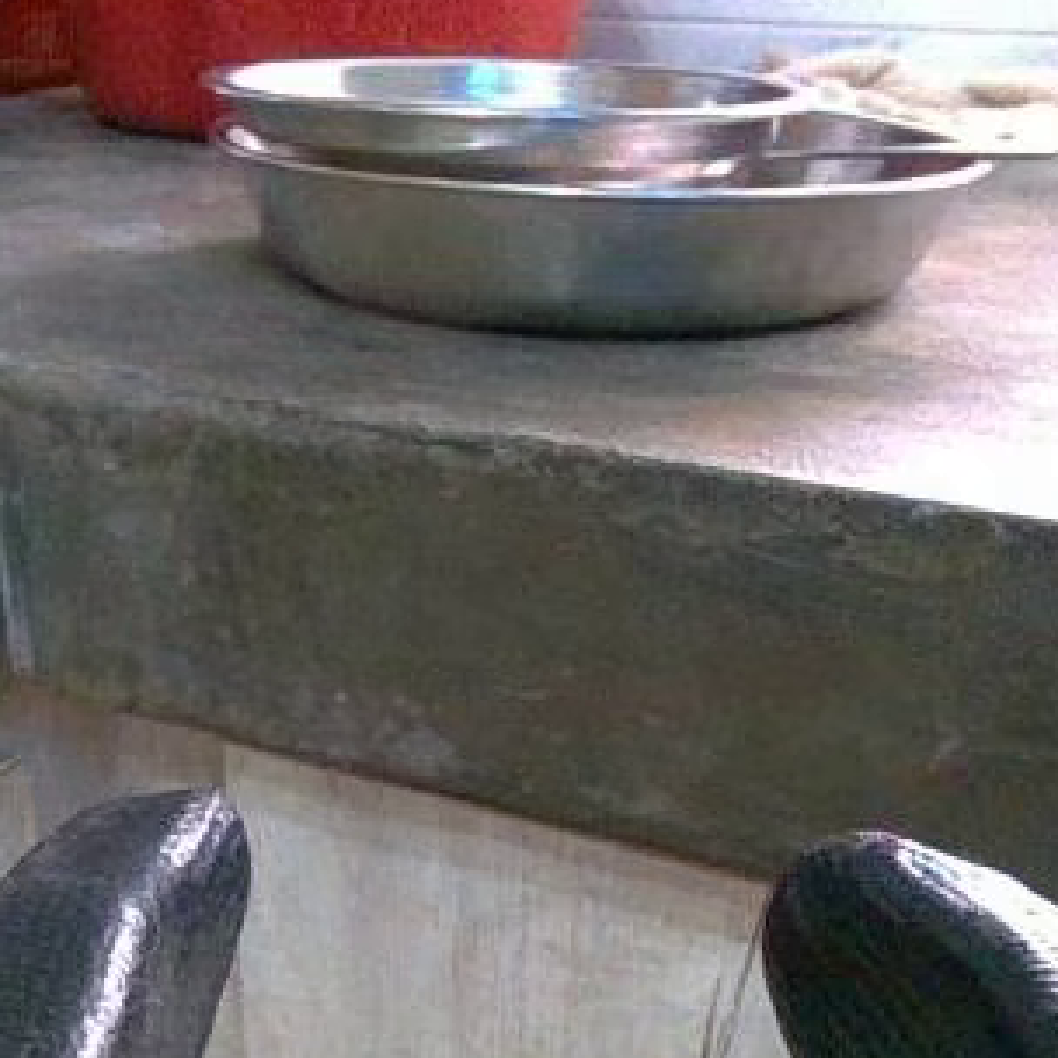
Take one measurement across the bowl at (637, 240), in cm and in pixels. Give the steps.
Physical span ≈ 14.7 cm
Opposite edges: (262, 223), (922, 253)
Apparent span = √((922 − 262)² + (253 − 223)²) = 661 px
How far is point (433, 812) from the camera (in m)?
0.307
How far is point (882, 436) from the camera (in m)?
0.242
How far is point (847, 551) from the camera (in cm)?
22.3
